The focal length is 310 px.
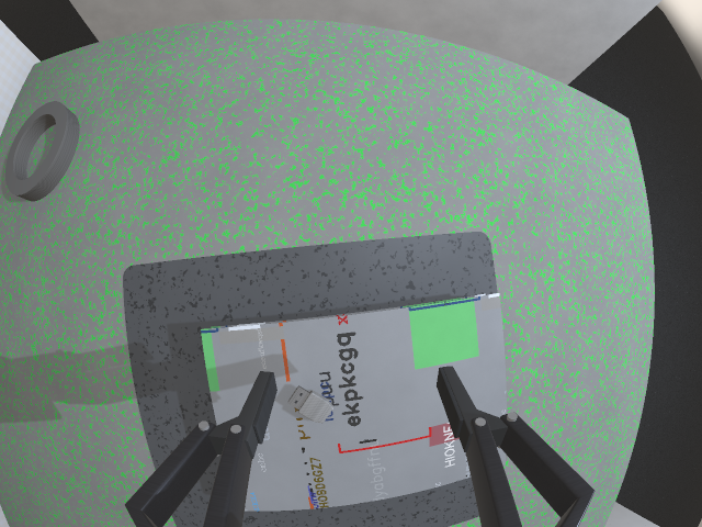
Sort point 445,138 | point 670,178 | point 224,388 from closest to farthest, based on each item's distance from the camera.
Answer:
1. point 224,388
2. point 445,138
3. point 670,178

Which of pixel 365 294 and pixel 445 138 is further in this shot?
pixel 445 138

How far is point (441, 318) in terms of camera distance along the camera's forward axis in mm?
212

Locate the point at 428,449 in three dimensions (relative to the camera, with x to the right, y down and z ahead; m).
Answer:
(0.057, 0.137, 0.199)

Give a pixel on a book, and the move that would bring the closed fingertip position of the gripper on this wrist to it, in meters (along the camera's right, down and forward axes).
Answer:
(366, 394), offset (0.008, 0.028, 0.046)

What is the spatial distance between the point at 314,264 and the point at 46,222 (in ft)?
0.924

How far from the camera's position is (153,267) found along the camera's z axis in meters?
0.217

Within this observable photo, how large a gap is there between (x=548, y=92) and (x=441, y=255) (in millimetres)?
255

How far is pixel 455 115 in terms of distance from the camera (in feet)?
0.849

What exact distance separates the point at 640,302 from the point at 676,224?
6.249ft

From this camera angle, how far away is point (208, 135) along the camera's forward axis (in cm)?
23.4

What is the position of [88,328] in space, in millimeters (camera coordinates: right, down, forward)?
(-230, 57, 204)

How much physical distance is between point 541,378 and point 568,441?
0.312ft

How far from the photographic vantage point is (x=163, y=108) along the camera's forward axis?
0.233 metres

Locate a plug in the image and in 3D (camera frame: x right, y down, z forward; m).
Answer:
(310, 404), at (-0.026, 0.091, 0.189)

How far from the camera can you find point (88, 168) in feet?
0.718

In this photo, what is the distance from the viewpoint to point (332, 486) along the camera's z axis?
190 millimetres

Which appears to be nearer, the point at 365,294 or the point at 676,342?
the point at 365,294

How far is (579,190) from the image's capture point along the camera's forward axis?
26.6cm
